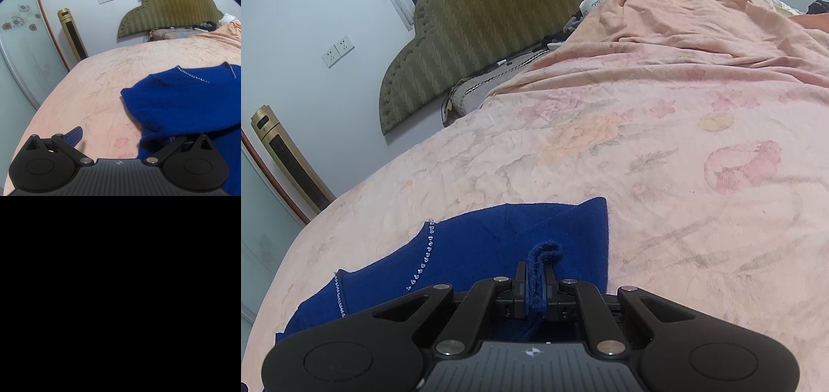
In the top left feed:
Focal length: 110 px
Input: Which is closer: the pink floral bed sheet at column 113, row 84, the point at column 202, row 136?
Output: The point at column 202, row 136 sits closer.
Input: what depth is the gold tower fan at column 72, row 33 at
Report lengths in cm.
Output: The camera is 90cm from the gold tower fan at column 72, row 33.
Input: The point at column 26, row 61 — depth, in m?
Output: The depth is 0.63m.
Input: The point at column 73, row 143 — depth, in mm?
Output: Approximately 111mm.
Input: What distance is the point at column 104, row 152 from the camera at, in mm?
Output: 153mm, roughly.
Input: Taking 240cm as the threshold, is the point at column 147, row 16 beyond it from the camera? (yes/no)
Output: no
